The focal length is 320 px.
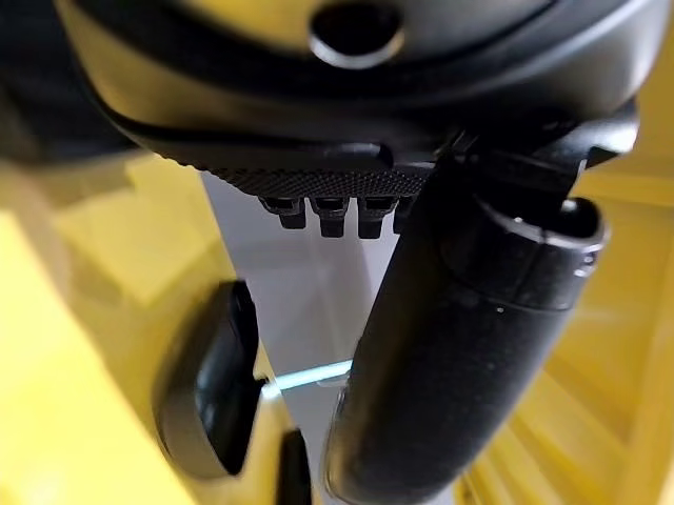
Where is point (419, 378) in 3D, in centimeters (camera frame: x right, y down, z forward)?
(1.5, 2.4, 6.9)

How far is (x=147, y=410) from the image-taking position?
10.85 inches

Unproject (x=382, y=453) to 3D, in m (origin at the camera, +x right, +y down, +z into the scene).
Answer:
(0.008, 0.047, 0.083)

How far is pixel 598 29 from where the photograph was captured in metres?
0.038

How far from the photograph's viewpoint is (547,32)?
1.54 inches

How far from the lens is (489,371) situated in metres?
0.065

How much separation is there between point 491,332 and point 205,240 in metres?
0.478

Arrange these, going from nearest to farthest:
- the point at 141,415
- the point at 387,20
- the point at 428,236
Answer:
1. the point at 387,20
2. the point at 428,236
3. the point at 141,415

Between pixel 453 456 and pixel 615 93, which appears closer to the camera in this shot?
pixel 615 93

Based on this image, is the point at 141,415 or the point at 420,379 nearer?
the point at 420,379

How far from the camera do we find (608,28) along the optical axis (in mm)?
37

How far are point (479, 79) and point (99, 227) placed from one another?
313 millimetres

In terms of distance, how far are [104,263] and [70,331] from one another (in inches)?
2.61

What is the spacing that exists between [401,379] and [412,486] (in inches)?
1.40

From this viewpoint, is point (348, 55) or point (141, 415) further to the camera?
point (141, 415)

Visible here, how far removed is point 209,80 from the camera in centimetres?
4.6

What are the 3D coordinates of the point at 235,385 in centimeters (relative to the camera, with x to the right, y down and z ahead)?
(-14.9, 15.0, 41.6)

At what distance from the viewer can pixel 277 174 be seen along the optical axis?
0.075 metres

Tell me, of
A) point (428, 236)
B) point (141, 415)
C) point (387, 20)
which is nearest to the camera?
point (387, 20)

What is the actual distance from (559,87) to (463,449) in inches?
2.97

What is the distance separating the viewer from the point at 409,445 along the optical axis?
0.257 feet

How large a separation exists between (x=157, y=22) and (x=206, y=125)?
0.016 metres

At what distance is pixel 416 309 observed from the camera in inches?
2.58
